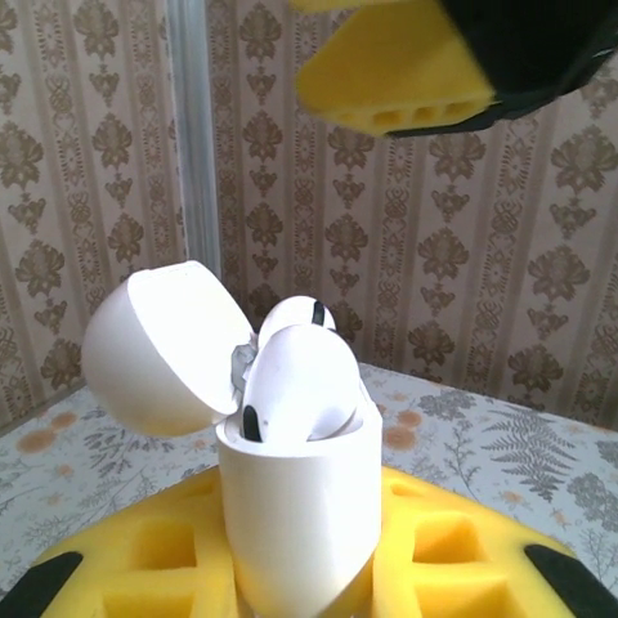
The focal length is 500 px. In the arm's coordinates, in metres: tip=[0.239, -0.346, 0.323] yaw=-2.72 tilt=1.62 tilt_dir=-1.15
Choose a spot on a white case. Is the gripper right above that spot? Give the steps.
White case: at (300, 515)
Going straight down, the gripper lands: below the picture
Error right in the picture: about -0.001 m
Error up in the picture: about -0.029 m (measured parallel to the ground, though from here the point appears above the landing spot)
Picture right, in the arm's axes = (cos(yaw), sin(yaw)) = (cos(-2.72), sin(-2.72)) = (-0.912, -0.409)
Picture up, in the arm's axes = (-sin(yaw), cos(yaw)) = (0.409, -0.912)
Move = error right * picture right + error up * picture up = -0.001 * (-0.912, -0.409) + (-0.029) * (0.409, -0.912) = (-0.011, 0.027) m
Target = tip + move = (0.239, -0.346) + (-0.011, 0.027) = (0.228, -0.319) m
Distance to move = sqrt((-0.011)^2 + 0.027^2) = 0.029 m
Lined up (within 0.02 m)? 0.029 >= 0.02, so no
